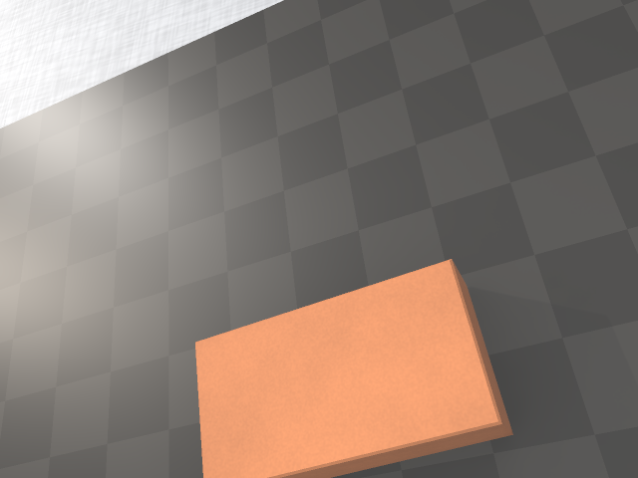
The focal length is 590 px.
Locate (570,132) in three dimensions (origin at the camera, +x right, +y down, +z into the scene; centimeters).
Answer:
(7.6, -3.2, 17.6)

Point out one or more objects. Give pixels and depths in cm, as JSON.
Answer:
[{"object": "block", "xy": [350, 382], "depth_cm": 14.9}]

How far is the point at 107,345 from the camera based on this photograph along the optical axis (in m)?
0.215

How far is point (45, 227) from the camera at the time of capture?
0.255m

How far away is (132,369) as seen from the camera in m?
0.206

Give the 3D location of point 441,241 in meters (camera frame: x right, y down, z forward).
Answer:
(0.037, 0.001, 0.178)

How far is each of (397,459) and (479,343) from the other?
38 mm

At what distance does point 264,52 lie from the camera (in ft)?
0.802

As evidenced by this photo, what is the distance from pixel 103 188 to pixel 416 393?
0.170 metres

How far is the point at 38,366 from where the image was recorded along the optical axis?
22.4 centimetres

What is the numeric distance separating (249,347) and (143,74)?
163 mm

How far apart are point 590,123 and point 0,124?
279 millimetres

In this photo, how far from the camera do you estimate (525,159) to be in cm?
17.8

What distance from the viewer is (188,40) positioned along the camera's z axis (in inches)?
10.62

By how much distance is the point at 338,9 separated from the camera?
23.7 centimetres
